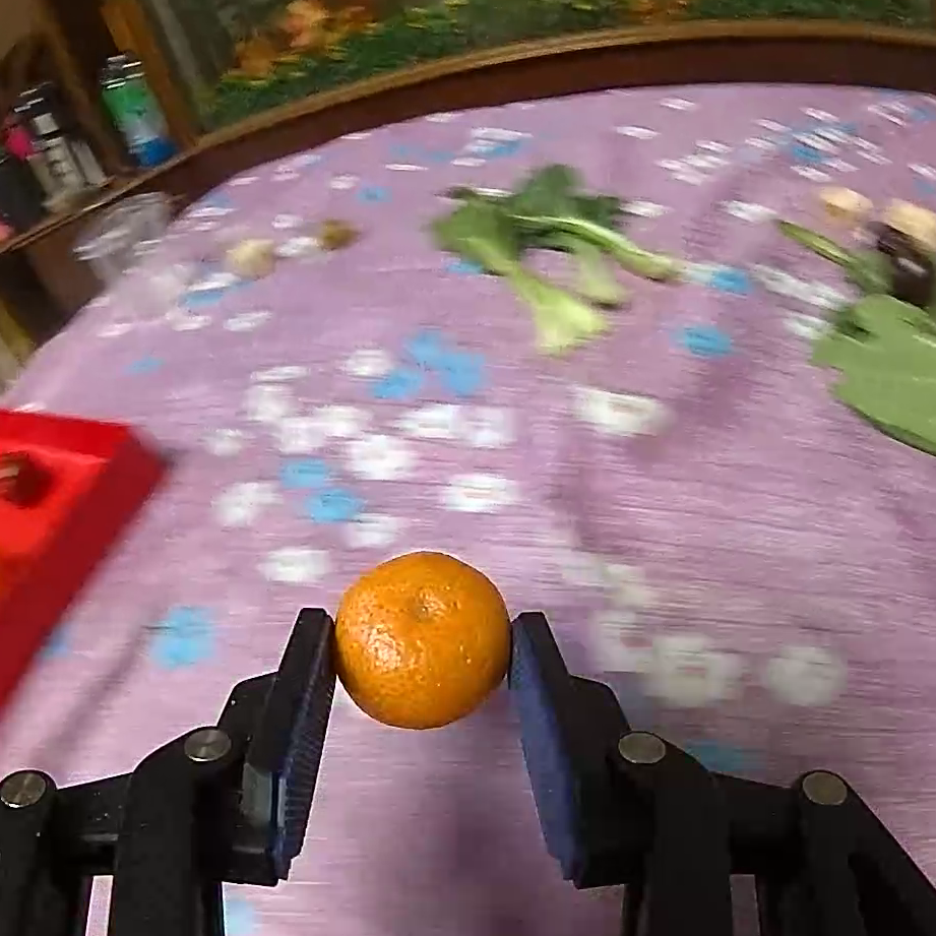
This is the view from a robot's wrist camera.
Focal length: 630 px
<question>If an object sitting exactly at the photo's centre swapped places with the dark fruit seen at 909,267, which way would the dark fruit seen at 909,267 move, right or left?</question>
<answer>Left</answer>
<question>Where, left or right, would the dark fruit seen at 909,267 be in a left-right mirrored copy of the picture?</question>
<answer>Left</answer>
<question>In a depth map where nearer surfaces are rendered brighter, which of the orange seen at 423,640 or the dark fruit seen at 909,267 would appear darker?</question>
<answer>The dark fruit</answer>
